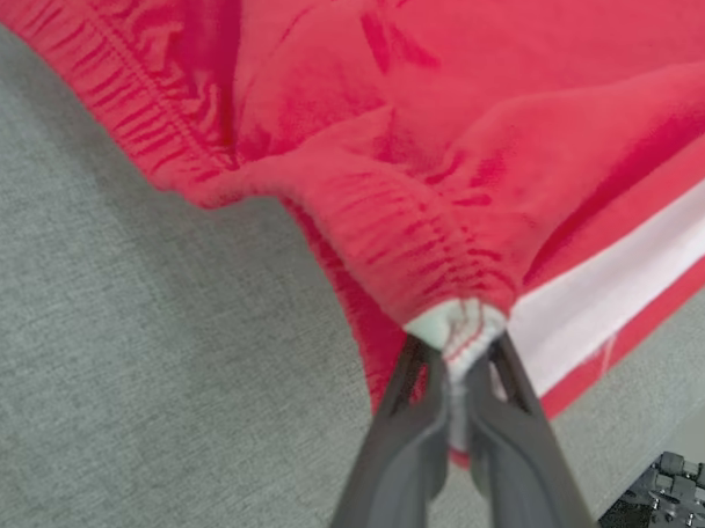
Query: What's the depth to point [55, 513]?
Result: 15.5 cm
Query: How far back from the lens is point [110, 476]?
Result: 16.0 cm
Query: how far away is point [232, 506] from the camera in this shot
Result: 16.7 cm
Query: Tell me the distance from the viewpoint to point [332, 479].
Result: 17.6 cm
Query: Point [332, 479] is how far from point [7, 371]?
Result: 9.2 cm
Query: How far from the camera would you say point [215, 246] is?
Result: 18.2 cm
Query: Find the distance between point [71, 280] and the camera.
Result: 17.0 cm
